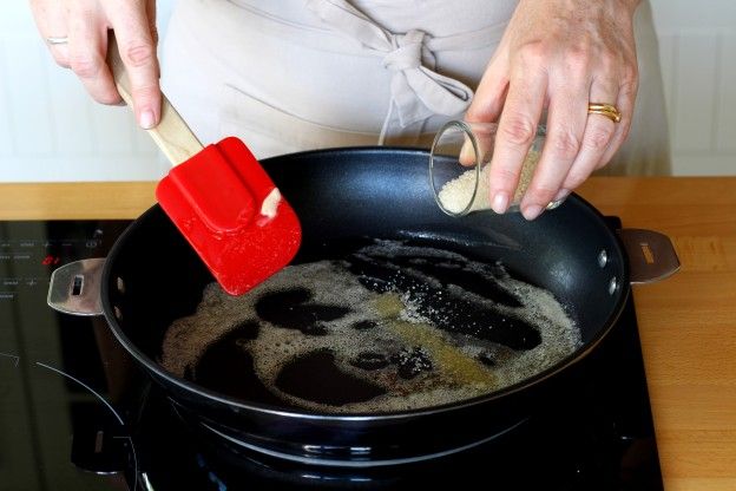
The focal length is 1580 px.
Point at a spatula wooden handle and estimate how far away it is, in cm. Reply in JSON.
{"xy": [169, 119], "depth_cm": 95.7}
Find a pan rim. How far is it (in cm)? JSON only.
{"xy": [355, 416], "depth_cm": 81.5}
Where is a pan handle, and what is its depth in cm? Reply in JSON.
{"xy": [649, 255], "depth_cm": 99.4}
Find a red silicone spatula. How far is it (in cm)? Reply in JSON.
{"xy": [218, 200], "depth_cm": 92.6}
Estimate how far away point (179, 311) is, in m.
1.044
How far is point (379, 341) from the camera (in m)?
1.008
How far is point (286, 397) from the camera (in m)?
0.959
